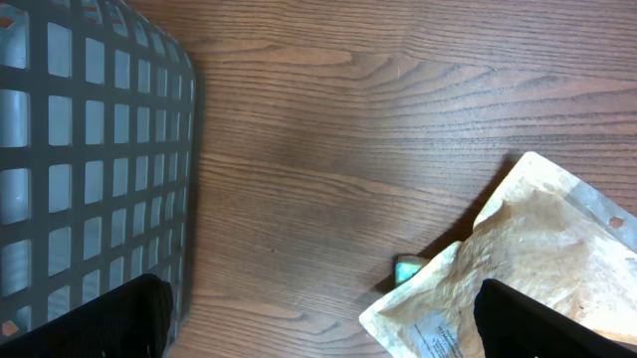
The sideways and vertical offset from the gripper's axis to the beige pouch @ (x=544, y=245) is 0.167 m right and 0.075 m down.
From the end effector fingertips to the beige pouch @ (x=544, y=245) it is 0.219 m.
